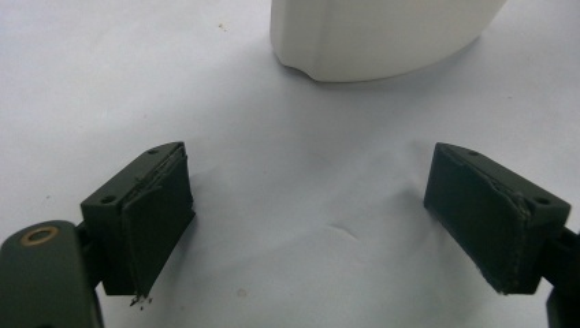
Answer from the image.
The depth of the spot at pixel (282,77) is 4.8 inches.
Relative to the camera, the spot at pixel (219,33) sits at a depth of 5.2 inches.
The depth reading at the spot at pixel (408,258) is 3.6 inches.
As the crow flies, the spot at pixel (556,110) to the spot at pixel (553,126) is 0.3 inches.
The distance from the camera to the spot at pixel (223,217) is 3.8 inches.
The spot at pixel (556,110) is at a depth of 4.6 inches.
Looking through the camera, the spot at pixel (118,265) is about 2.4 inches away.
